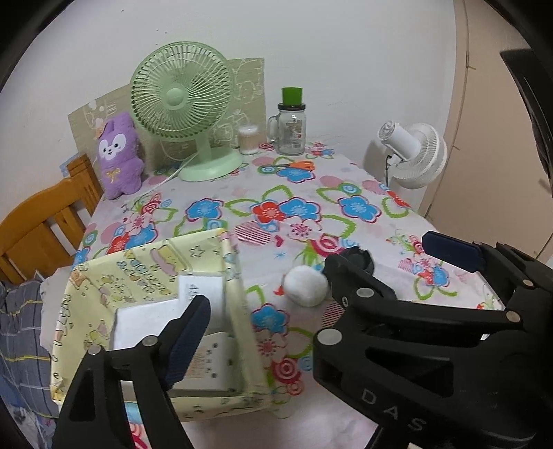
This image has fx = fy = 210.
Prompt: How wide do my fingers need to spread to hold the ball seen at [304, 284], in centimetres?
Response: 5.3 centimetres.

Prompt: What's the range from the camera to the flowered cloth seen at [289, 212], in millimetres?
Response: 363 millimetres.

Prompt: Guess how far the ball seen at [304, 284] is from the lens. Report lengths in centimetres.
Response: 23.9 centimetres.

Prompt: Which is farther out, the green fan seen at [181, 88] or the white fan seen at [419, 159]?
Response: The white fan.

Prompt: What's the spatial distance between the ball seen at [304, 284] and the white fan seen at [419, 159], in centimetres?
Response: 70.2 centimetres.

